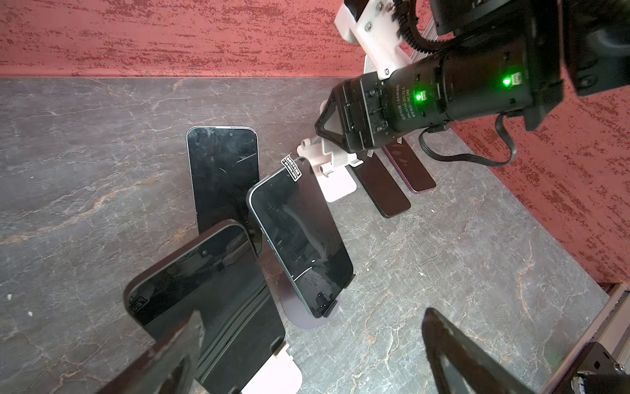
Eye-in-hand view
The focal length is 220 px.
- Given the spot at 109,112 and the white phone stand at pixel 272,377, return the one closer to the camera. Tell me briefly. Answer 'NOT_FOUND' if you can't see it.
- the white phone stand at pixel 272,377
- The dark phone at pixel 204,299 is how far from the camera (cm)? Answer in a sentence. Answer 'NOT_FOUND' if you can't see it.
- The dark phone at pixel 204,299 sits about 14.4cm away.
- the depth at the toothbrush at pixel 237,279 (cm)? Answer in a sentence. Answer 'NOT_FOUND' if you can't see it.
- NOT_FOUND
